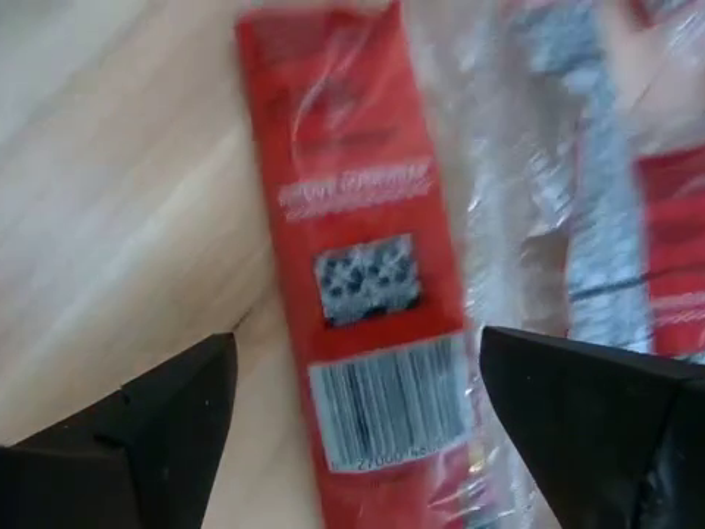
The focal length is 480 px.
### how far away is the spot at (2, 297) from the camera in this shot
10.3 centimeters

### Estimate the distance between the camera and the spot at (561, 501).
8.0 centimeters

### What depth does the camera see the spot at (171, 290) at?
11.8 centimeters

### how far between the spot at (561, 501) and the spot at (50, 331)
11.1 centimeters

